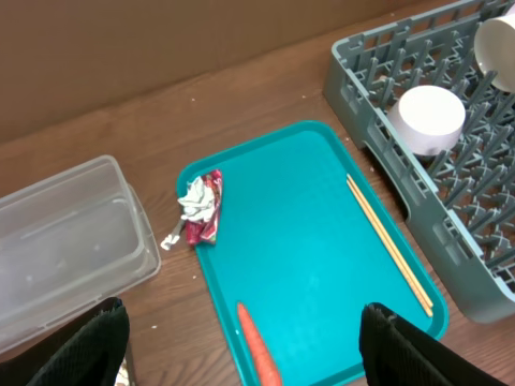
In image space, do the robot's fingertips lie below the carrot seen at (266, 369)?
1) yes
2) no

2) no

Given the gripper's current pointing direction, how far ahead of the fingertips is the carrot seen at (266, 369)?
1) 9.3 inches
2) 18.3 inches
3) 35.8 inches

1) 9.3 inches

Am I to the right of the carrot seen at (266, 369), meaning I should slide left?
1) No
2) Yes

1) No

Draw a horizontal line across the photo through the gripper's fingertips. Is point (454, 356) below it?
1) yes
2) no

1) yes

